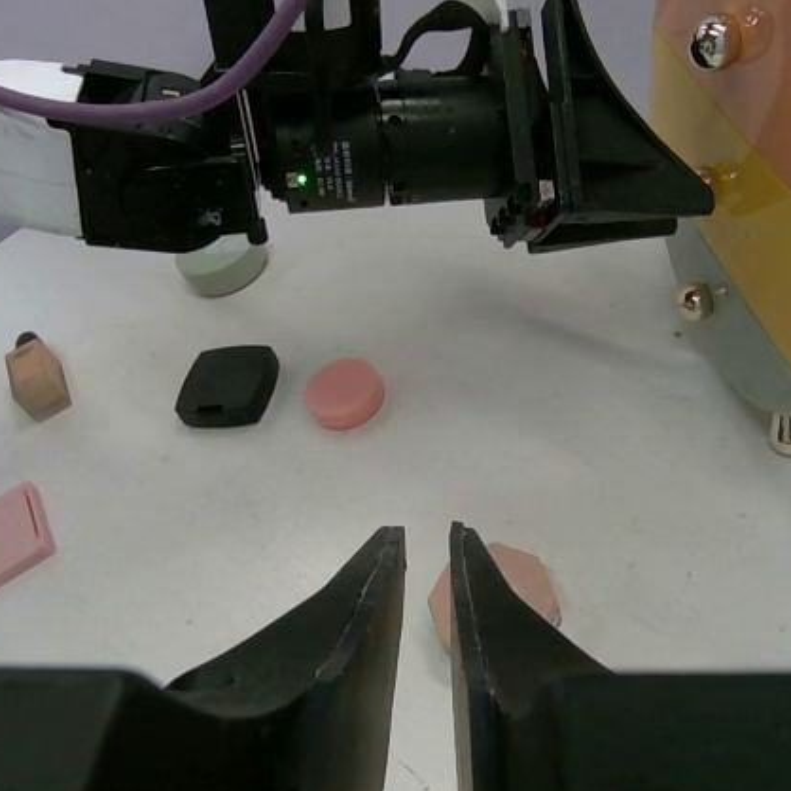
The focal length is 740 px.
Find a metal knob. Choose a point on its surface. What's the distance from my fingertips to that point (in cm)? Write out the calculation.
Where the fingertips would meet: pixel (427, 544), depth ≈ 14.9 cm
Metal knob: pixel (716, 44), depth ≈ 30.2 cm
Ahead = object depth - fingertip depth = 30.2 - 14.9 = 15.3 cm
Right of the fingertips ≈ 11.2 cm
Down from the fingertips ≈ -18.8 cm
Distance = sqrt(ahead^2 + right^2 + down^2) = sqrt(15.3^2 + 11.2^2 + (-18.8)^2) = 26.7 cm
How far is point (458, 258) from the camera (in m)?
0.61
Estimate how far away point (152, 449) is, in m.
0.55
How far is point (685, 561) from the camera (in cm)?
40.5
